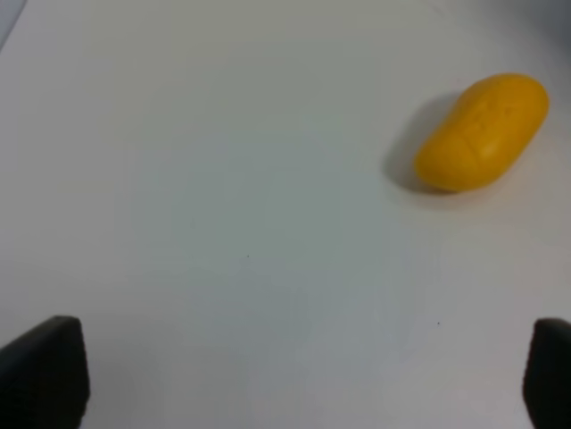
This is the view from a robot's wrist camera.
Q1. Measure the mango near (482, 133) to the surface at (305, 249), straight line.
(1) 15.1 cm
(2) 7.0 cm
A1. 1

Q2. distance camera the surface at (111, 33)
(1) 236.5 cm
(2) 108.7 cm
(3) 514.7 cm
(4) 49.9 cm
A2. 4

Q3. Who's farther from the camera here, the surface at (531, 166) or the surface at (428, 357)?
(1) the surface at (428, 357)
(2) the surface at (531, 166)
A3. 2

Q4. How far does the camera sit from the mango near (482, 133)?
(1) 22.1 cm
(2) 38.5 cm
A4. 2

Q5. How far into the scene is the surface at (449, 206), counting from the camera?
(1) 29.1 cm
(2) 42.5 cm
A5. 2

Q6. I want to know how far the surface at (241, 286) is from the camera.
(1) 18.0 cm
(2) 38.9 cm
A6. 2

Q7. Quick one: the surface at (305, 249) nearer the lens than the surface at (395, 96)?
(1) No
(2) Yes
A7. 2

